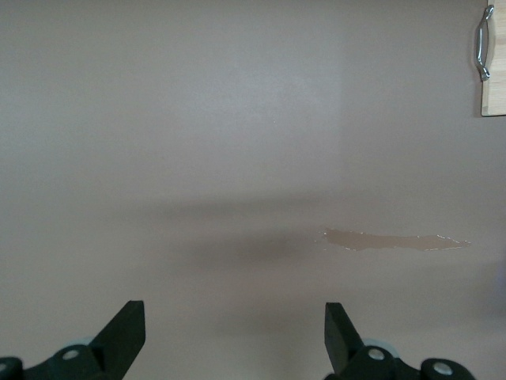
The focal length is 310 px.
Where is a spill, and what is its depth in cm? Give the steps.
Position in the image: (391, 241)
Opposite edges: (324, 238), (467, 246)
Size in pixels = sqrt((467 - 324)**2 + (246 - 238)**2) = 143 px
True size ~ 27.8 cm
Distance from the camera = focal length * true size / size in pixels = 310 * 27.8 / 143 = 60.3 cm
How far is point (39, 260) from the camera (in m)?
0.578
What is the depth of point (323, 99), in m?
0.533
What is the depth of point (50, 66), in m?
0.518
